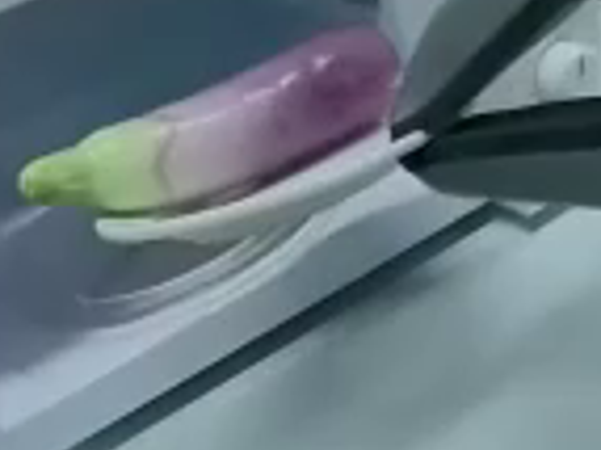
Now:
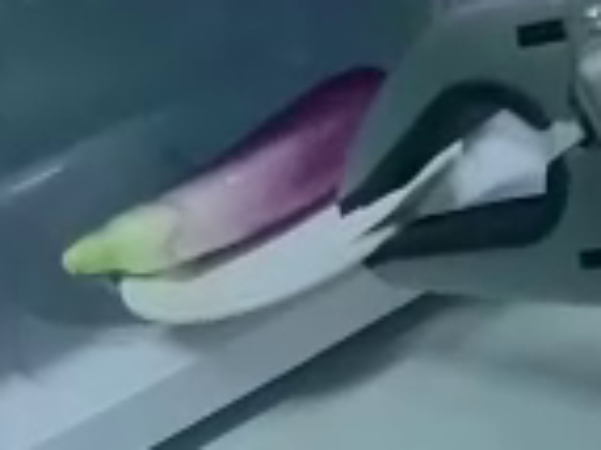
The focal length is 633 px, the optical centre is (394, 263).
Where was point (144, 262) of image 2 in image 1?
moved
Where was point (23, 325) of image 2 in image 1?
[18, 331]
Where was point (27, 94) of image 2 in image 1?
[17, 146]
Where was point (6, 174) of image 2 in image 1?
[3, 214]
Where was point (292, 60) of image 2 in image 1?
hidden
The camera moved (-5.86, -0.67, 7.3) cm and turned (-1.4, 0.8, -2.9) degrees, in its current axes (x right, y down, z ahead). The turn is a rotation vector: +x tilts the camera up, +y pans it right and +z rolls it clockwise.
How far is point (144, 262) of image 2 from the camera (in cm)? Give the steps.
Match in image 1: it moved, so can't triangulate
Depth ≈ 24.0 cm
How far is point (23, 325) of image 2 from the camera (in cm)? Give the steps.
Match in image 1: (18, 331)
Lens distortion: too large to triangulate
Depth ≈ 28.4 cm
